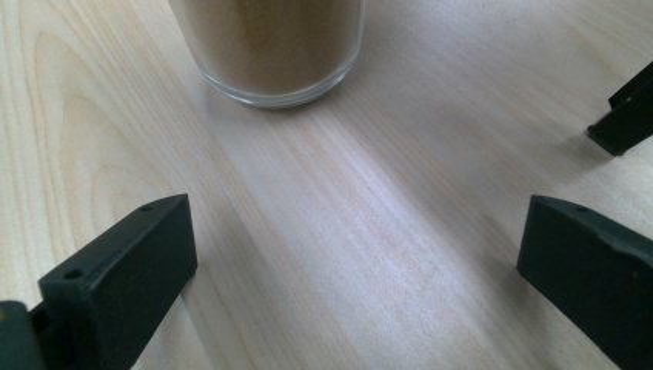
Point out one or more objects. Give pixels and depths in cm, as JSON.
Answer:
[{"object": "stand", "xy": [624, 116], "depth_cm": 13.5}]

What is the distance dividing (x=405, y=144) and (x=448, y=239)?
1.84 inches

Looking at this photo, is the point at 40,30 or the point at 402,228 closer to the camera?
the point at 402,228

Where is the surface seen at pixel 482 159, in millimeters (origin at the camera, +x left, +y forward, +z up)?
(-70, 149, 11)

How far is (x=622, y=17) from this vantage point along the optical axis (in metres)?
0.190

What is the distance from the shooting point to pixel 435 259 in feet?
0.425

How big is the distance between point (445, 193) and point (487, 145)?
3.3 centimetres

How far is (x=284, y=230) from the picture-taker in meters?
0.136

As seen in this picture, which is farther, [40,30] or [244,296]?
[40,30]

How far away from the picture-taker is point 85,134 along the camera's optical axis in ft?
0.515

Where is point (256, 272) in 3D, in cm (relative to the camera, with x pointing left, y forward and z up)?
(2.7, 12.8, -3.3)

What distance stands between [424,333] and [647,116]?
0.120 m

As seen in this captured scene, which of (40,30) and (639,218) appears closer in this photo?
(639,218)

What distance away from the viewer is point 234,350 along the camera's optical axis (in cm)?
11.6

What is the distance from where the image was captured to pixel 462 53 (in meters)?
0.178

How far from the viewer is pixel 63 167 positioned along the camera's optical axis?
150 mm

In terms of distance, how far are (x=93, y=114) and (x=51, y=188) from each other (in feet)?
0.131

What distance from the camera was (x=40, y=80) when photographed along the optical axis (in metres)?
0.170
